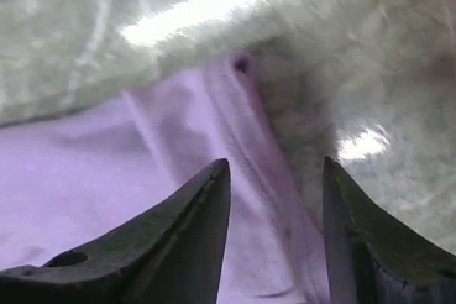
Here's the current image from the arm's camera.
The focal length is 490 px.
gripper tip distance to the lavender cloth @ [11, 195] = 181 millimetres
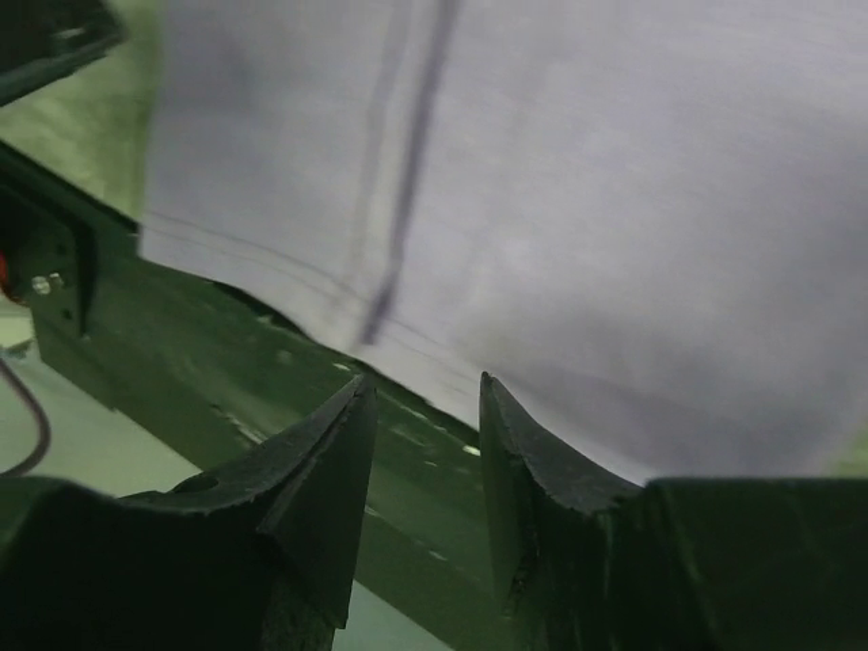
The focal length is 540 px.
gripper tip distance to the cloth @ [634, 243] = 71 millimetres
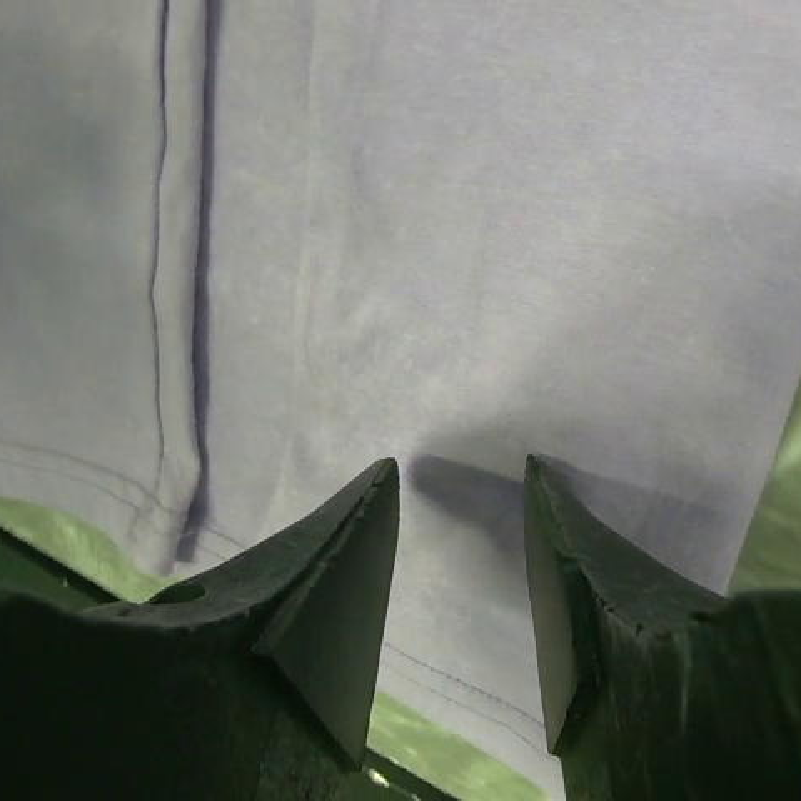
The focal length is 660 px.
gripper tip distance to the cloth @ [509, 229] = 56 millimetres
